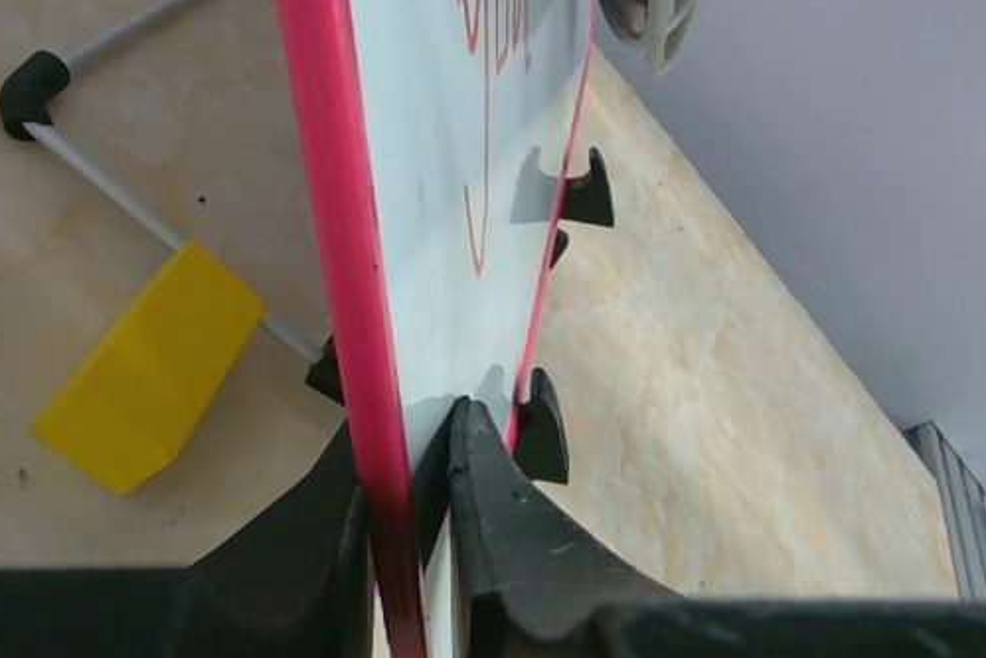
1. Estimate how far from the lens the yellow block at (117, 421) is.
It's roughly 170 millimetres from the lens.
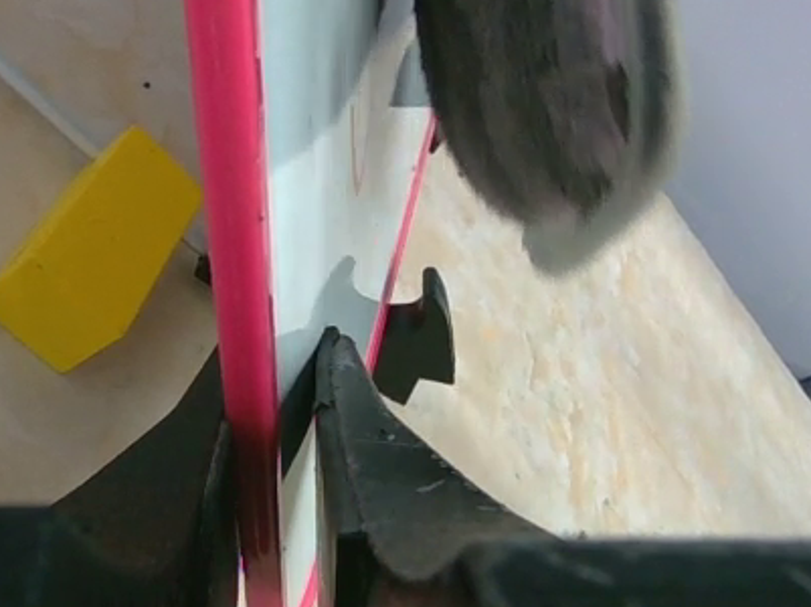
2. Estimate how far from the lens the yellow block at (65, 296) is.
It's roughly 182 millimetres from the lens.
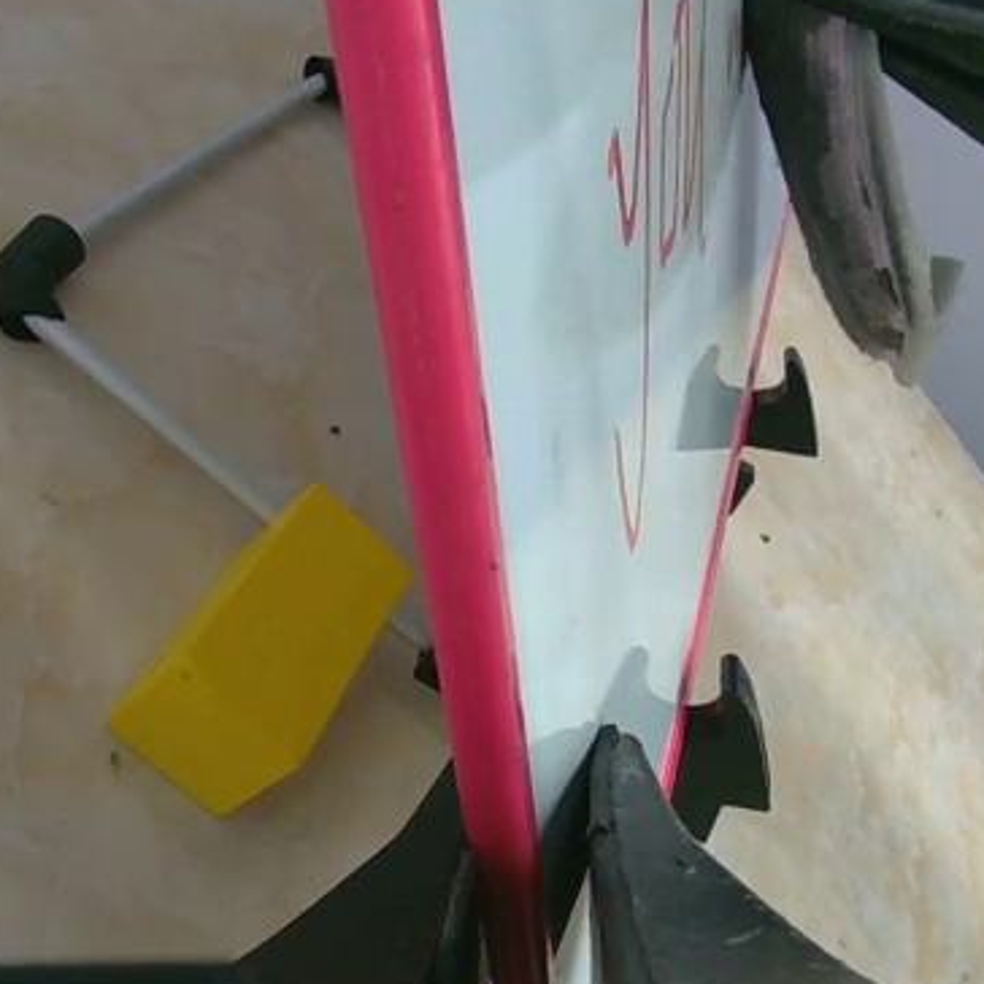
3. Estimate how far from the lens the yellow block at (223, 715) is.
It's roughly 180 millimetres from the lens.
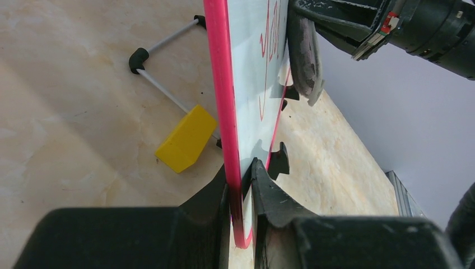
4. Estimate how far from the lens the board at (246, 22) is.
It's roughly 94 millimetres from the lens.
